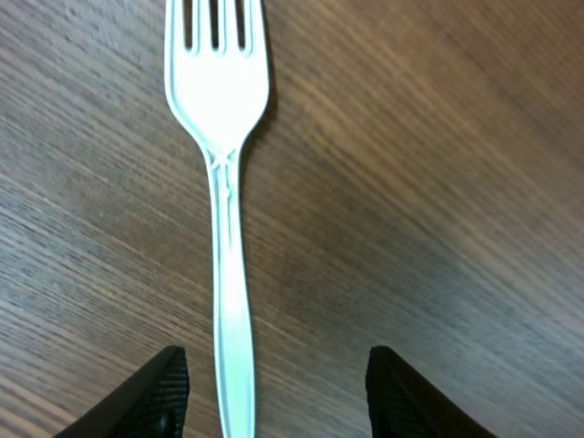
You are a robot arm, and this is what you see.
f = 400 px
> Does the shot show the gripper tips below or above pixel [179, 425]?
Above.
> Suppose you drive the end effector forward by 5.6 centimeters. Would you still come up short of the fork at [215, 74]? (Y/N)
N.
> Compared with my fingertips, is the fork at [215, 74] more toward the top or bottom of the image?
Top.
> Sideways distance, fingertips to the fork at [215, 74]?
17 millimeters left.
